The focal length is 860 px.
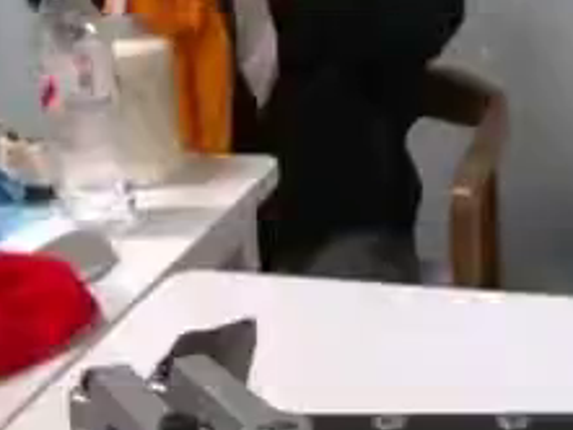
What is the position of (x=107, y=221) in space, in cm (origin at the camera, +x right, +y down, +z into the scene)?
(-14.6, 0.3, 73.8)

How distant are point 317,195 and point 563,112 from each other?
0.920m

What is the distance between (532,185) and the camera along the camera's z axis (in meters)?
1.813

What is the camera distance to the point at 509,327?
53.7 cm

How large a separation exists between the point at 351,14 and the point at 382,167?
211mm

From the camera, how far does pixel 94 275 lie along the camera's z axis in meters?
0.659

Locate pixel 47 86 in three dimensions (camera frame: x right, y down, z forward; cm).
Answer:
(-19.0, -10.5, 70.9)

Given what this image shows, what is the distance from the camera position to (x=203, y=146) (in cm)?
95.5

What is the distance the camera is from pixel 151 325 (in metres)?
0.583

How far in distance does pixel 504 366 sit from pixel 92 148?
15.32 inches

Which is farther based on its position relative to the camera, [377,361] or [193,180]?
[193,180]

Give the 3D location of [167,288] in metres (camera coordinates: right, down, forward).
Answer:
(-0.082, 0.051, 0.631)

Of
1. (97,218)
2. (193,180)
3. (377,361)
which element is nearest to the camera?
(377,361)

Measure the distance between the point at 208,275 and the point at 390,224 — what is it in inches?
17.56

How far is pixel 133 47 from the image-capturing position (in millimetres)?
821

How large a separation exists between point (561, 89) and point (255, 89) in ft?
3.128

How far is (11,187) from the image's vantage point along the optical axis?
0.808m

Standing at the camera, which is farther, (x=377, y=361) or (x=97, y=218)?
(x=97, y=218)

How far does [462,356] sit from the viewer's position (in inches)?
20.17

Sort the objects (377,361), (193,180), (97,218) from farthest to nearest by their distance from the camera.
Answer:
(193,180)
(97,218)
(377,361)

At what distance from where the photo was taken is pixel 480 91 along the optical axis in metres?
1.335

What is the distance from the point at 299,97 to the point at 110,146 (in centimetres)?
31.3
